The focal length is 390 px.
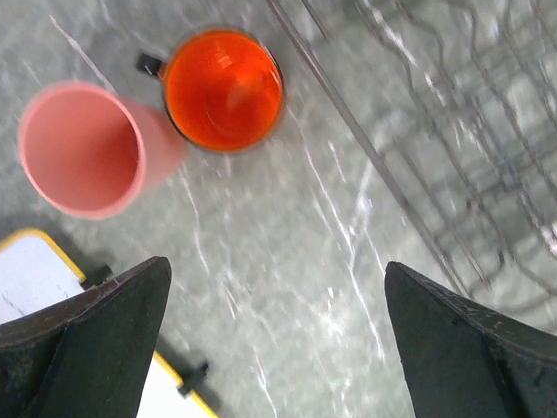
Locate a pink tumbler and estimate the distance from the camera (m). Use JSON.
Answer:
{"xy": [85, 148], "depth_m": 0.298}

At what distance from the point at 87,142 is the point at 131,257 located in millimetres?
153

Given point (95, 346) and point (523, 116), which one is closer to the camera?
point (95, 346)

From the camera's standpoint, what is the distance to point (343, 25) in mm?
341

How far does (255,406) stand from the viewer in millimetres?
434

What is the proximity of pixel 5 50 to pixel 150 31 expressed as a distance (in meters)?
0.148

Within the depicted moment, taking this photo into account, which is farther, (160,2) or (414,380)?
(160,2)

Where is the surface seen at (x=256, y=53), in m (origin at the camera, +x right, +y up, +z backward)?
(-0.016, 0.114, -0.290)

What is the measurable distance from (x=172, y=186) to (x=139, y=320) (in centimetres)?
28.6

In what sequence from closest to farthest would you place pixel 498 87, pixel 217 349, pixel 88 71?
pixel 498 87
pixel 88 71
pixel 217 349

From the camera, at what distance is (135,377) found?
116 millimetres

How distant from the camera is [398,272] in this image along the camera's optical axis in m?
0.136

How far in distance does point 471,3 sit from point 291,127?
7.16 inches

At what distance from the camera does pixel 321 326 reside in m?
0.405

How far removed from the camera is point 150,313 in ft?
0.409

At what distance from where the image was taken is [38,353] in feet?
0.222

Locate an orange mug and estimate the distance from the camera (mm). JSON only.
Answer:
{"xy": [223, 89], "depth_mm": 359}

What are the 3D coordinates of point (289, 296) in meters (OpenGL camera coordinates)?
(0.011, -0.090, -0.401)

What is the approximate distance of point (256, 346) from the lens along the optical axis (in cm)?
41.8
